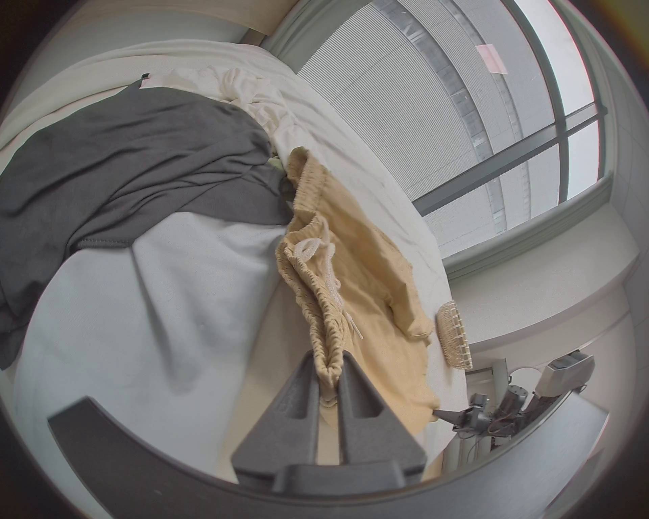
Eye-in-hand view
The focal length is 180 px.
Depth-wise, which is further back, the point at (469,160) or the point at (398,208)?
point at (469,160)
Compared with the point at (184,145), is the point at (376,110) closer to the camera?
No
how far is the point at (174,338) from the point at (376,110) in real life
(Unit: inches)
53.0
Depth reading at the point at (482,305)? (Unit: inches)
57.0
